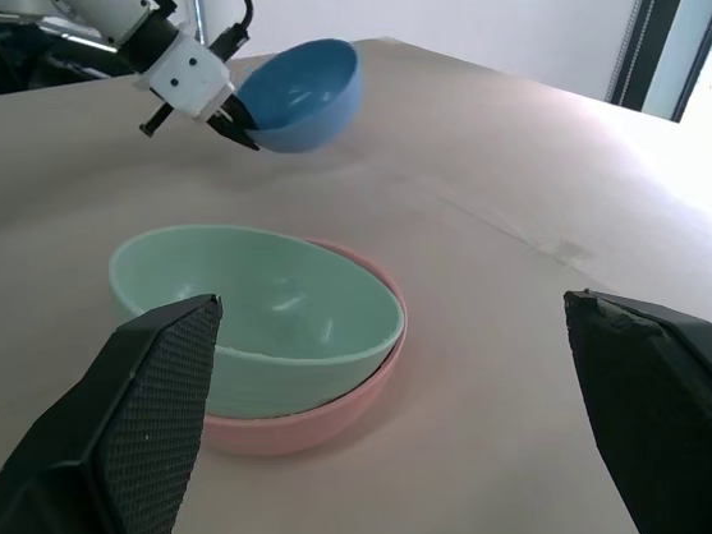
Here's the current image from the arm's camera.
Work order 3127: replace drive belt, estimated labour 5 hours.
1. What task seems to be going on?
Stacking bowls
2. How far into the scene is the blue bowl seen at [304, 92], counting from the camera? In metres, please. No need to be exact.
About 0.51 meters.
3. Assess if the point at [692, 235] is at a larger distance from the camera than the pink bowl seen at [327, 418].
Yes.
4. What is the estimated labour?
5 hours
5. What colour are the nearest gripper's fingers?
The nearest gripper's fingers are black.
6. Estimate the distance that separates the point at [592, 271] and the blue bowl seen at [304, 92]. In metres, please. No need to be exact.
About 0.32 meters.
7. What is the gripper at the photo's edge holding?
Nothing, its jaws are open
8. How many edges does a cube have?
Twelve
